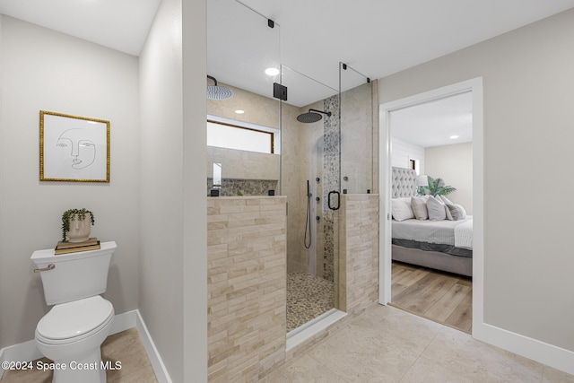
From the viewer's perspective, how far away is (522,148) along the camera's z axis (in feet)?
6.28

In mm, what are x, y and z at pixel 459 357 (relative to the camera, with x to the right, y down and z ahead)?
(1334, 1282, 1888)

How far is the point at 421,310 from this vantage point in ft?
8.53

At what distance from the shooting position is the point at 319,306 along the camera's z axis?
2559 mm

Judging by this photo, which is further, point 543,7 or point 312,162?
point 312,162

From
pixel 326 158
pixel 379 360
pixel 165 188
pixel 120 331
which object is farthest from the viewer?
pixel 326 158

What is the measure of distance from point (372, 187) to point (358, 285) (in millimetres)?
1083

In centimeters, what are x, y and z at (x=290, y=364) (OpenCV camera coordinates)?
(2, 127, 179)

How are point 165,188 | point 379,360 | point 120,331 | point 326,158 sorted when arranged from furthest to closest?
point 326,158 > point 120,331 > point 379,360 > point 165,188

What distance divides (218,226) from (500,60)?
2.57 metres

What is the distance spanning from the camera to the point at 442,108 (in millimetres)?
3924

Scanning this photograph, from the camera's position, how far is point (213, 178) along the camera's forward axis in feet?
4.77

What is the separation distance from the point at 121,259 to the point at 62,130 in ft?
3.82

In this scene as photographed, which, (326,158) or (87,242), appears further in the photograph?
(326,158)

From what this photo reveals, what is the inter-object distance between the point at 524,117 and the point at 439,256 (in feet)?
8.08

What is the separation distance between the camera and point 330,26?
75.6 inches

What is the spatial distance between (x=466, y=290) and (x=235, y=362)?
3082 mm

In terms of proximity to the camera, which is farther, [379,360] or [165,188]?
[379,360]

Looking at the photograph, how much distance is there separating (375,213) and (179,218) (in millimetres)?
2112

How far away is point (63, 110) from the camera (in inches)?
75.7

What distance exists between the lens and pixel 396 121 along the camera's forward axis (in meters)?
4.59

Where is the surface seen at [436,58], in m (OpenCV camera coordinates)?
(1.44, -1.28, 2.36)

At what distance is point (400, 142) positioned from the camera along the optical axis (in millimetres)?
5992
